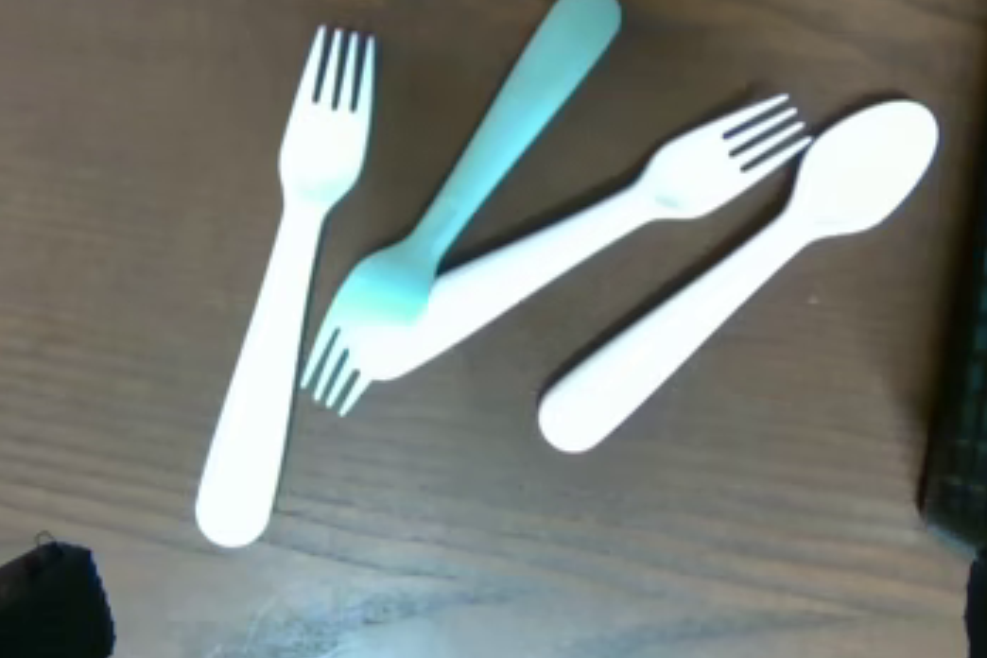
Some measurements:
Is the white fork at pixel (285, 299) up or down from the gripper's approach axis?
down
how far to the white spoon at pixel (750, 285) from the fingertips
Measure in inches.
8.5
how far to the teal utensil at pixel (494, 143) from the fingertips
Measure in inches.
8.5
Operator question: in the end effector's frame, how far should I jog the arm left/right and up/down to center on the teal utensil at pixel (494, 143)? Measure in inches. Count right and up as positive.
(-0.4, -0.9)
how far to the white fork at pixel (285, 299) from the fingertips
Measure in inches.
8.2
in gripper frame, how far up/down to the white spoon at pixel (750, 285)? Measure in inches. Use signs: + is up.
-2.5
